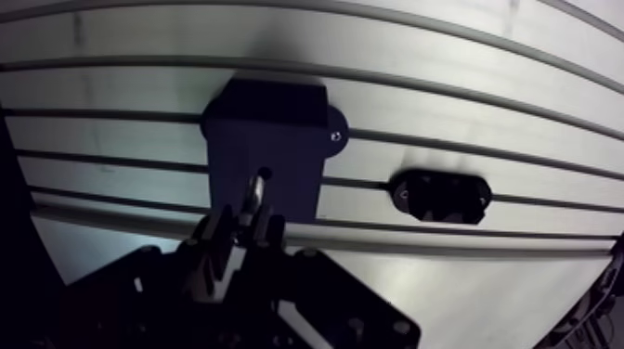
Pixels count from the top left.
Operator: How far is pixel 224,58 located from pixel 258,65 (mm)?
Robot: approximately 28 millimetres
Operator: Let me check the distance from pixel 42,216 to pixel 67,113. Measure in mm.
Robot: approximately 148 millimetres
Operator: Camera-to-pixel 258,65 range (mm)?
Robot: approximately 260 millimetres
